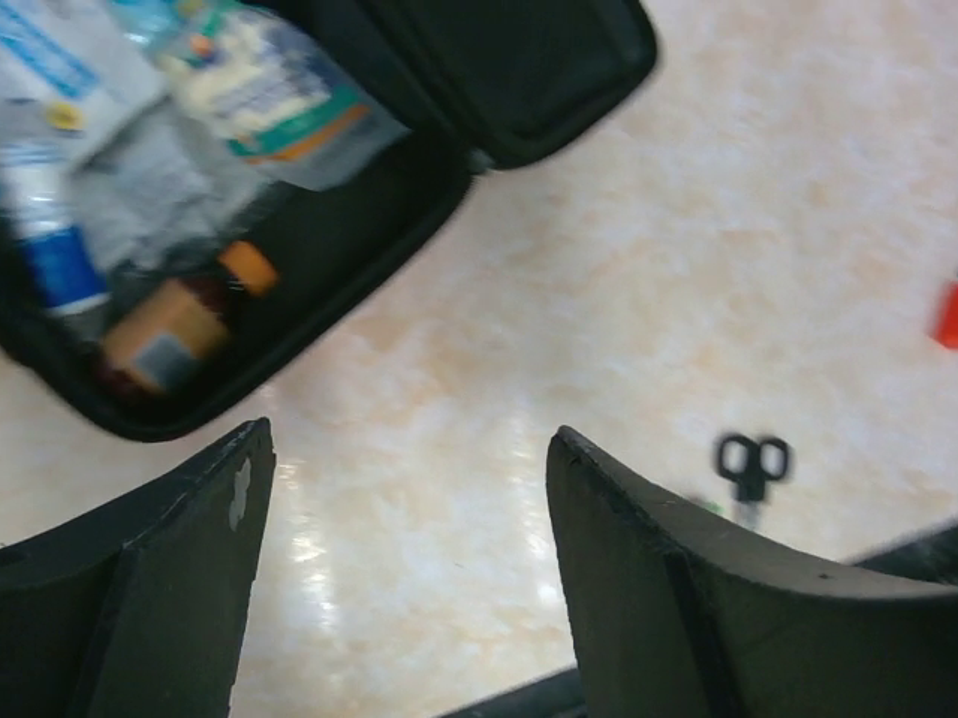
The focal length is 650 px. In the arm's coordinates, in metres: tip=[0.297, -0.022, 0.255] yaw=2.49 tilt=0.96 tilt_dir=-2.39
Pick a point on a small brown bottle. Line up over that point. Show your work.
Small brown bottle: pixel (169, 320)
Spot straight below the gripper: (305, 420)
Gap right in the image: about -0.072 m
Gap up in the image: about 0.050 m
Image right, in the arm's axes = (cos(yaw), sin(yaw)) = (cos(2.49), sin(2.49)) = (-0.795, 0.606)
Image up, in the arm's axes = (-sin(yaw), cos(yaw)) = (-0.606, -0.795)
Move = gap right * image right + gap up * image up = -0.072 * (-0.795, 0.606) + 0.050 * (-0.606, -0.795) = (0.027, -0.083) m
Goal = tip + move = (0.297, -0.022) + (0.027, -0.083) = (0.324, -0.105) m
Length of the move = sqrt(0.027^2 + (-0.083)^2) = 0.087 m
Already lined up (within 0.02 m)? 0.087 >= 0.02, so no
